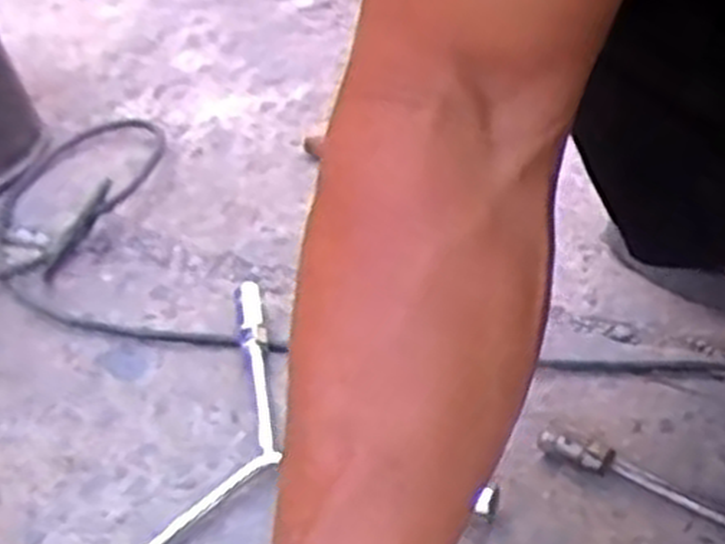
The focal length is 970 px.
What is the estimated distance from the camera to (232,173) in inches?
32.01

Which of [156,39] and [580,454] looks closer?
[580,454]

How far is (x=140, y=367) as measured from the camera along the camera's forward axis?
65.4 centimetres

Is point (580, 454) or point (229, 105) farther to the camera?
point (229, 105)

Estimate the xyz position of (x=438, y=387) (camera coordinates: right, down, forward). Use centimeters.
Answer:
(2.6, 3.9, 32.3)

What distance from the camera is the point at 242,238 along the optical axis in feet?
2.402

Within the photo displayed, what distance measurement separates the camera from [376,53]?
0.332 m

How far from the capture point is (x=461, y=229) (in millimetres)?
324

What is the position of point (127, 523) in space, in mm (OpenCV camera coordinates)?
(-127, 140, 560)

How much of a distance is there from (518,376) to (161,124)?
58.8cm

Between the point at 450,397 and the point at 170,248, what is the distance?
0.453 metres

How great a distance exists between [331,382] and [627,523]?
25.1 cm

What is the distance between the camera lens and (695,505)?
0.492 metres

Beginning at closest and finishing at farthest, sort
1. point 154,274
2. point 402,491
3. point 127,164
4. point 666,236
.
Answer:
point 402,491
point 666,236
point 154,274
point 127,164

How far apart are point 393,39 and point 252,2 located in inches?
29.24

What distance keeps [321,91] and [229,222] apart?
0.178m

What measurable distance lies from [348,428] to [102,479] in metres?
0.317

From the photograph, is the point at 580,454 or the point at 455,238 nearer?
the point at 455,238

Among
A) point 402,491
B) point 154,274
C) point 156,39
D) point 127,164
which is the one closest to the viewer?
point 402,491

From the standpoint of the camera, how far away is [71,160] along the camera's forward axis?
846 mm

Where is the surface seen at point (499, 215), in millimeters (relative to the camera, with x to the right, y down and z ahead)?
(47, -19, 331)

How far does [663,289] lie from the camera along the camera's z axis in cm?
63.4

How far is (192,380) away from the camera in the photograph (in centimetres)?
63.5
